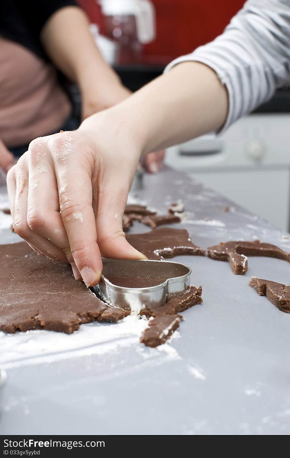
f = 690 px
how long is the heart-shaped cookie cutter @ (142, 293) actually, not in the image About 0.063 meters
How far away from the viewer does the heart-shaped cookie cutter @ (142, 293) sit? About 0.429 meters
